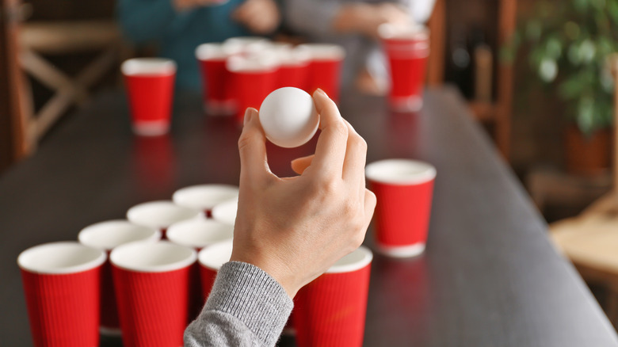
Question: For this image, is the camera closer to the white ping pong ball or not, when compared with the spot at <520, 272>? (Y/N)
Answer: Y

Question: distance from camera to the white rim of cup at pixel <60, 258>? Answer in a sentence.
Answer: From the lens, the white rim of cup at pixel <60, 258> is about 878 millimetres away.

Question: Of the spot at <301, 267> and the spot at <3, 284>, which has the smaller depth? Answer in a sentence.
Answer: Weighing the spot at <301, 267> against the spot at <3, 284> for camera distance, the nearer is the spot at <301, 267>.

Question: Depth estimate for the spot at <357, 274>, please. Answer in a sentence.
Answer: The spot at <357, 274> sits 822 millimetres from the camera.

